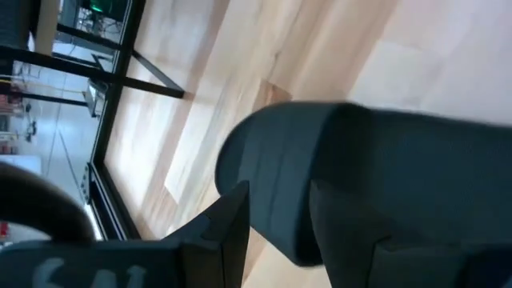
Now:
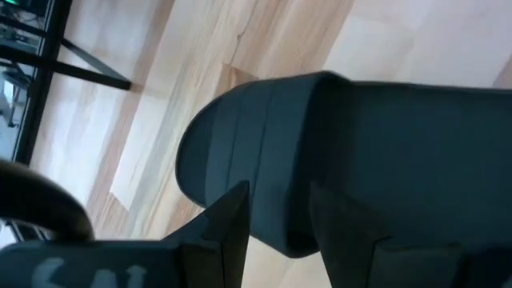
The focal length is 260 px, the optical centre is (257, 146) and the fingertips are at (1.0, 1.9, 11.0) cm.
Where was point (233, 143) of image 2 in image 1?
[259, 158]
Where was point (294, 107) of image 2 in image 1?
[310, 133]
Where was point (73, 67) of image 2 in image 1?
[138, 81]
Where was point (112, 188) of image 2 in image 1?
[165, 182]
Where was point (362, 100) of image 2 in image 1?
[378, 127]
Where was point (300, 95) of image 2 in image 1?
[317, 120]
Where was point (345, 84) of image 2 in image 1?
[363, 111]
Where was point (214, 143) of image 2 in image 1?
[245, 156]
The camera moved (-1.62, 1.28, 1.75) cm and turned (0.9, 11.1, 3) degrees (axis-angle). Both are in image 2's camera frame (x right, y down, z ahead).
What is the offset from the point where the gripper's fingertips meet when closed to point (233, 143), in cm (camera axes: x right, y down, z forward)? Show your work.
Same point in image 1: (259, 158)
Lens distortion: small
Without the rotation = (259, 158) rotated by (-0.9, -11.1, -3) degrees = (209, 164)
Parallax in x = 209 - 233 = -24 px
Pixels from centre = 209 - 257 = -48 px
Depth = (focal length * move right - pixels from centre * move ahead) / parallax = (260 * (-1.62) - (-48) * 1.75) / (-24) = (-421.2 - (-84)) / (-24) = -337.2 / (-24) = 14.0 cm
Right of the camera = (x - centre x) * depth / focal length = (233 - 257) * 14.0 / 260 = -1.3 cm
Down from the camera = (y - centre y) * depth / focal length = (143 - 146) * 14.0 / 260 = -0.2 cm
Offset = (right, down, depth) - fingertips = (-1.3, -0.2, 14.0) - (1.0, 1.9, 11.0) = (-2.3, -2.1, 3.0) cm
Would the fingertips close on that exact spot? no
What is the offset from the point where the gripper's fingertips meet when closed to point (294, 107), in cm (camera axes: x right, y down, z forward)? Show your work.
Same point in image 1: (310, 133)
Lens distortion: small
Without the rotation = (310, 133) rotated by (-0.9, -11.1, -3) degrees = (258, 136)
Parallax in x = 258 - 294 = -36 px
Pixels from centre = 258 - 257 = 1 px
Depth = (focal length * move right - pixels from centre * move ahead) / parallax = (260 * (-1.62) - 1 * 1.75) / (-36) = (-421.2 - 1.75) / (-36) = -422.95 / (-36) = 11.7 cm
Right of the camera = (x - centre x) * depth / focal length = (294 - 257) * 11.7 / 260 = 1.7 cm
Down from the camera = (y - centre y) * depth / focal length = (107 - 146) * 11.7 / 260 = -1.8 cm
Offset = (right, down, depth) - fingertips = (1.7, -1.8, 11.7) - (1.0, 1.9, 11.0) = (0.7, -3.7, 0.7) cm
Would the fingertips close on that exact spot? no
